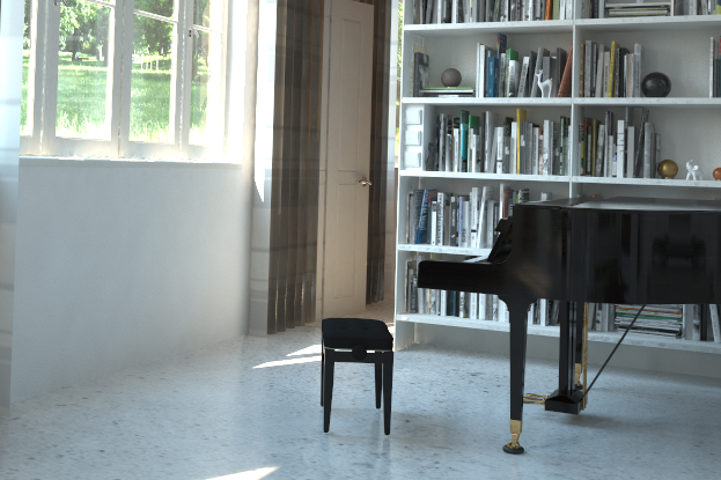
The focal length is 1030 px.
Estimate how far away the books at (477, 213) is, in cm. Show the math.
Opposite edges: (479, 188), (473, 247)
Real span: about 30.0 cm
Apparent span = sqrt((479 - 473)^2 + (247 - 188)^2) = 59 px
Depth = focal length * real span / apparent span = 1030 * 30.0 / 59 = 523.7 cm
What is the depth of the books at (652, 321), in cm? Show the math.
Opposite edges: (615, 321), (681, 321)
Real span: about 30.8 cm
Apparent span = 681 - 615 = 66 px
Depth = focal length * real span / apparent span = 1030 * 30.8 / 66 = 480.7 cm
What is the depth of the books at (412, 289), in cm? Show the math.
Opposite edges: (411, 259), (411, 313)
Real span: about 27.8 cm
Apparent span = 313 - 259 = 54 px
Depth = focal length * real span / apparent span = 1030 * 27.8 / 54 = 530.3 cm
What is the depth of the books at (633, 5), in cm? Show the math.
Opposite edges: (605, 6), (670, 5)
Real span: about 31.2 cm
Apparent span = sqrt((670 - 605)^2 + (6 - 5)^2) = 65 px
Depth = focal length * real span / apparent span = 1030 * 31.2 / 65 = 494.4 cm
